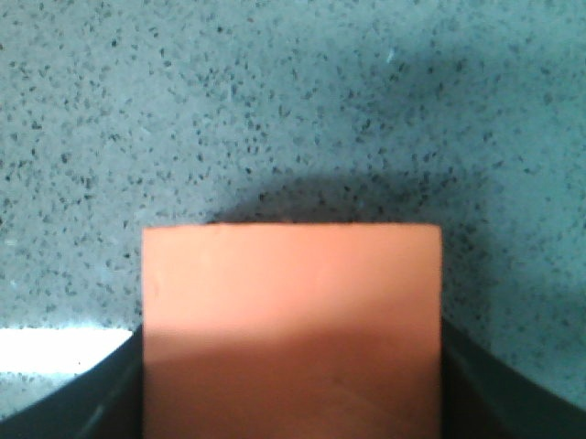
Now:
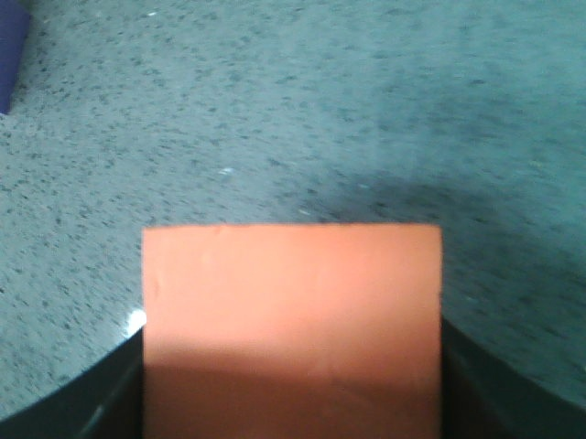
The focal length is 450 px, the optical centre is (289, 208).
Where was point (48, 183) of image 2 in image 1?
out of view
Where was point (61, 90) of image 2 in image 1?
out of view
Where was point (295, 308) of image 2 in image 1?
moved
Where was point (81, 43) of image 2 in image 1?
out of view
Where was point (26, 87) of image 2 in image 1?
out of view
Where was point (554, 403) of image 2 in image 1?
on the gripper
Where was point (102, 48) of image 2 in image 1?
out of view
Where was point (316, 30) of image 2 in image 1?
out of view
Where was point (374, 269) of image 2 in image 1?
moved
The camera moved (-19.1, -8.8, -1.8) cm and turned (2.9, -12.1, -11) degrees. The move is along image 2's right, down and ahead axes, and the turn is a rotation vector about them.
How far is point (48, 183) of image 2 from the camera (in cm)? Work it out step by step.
Same point in image 1: out of view, so can't triangulate
Depth ≈ 23.8 cm
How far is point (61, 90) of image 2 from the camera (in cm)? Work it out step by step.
Same point in image 1: out of view, so can't triangulate
Depth ≈ 24.4 cm
